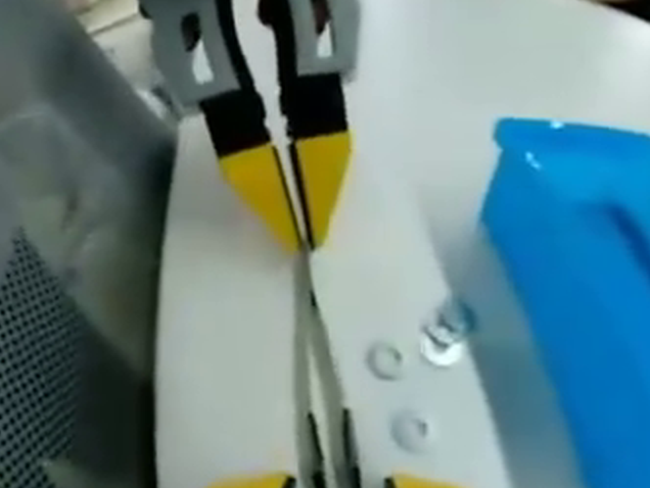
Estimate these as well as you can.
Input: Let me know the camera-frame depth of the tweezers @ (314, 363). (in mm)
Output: 150
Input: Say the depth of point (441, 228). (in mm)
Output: 196
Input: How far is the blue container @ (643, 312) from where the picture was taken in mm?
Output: 162
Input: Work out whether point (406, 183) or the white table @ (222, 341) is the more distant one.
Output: point (406, 183)
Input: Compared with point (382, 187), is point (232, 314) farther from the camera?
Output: no
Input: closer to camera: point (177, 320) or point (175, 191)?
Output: point (177, 320)
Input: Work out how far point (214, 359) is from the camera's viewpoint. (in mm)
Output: 150
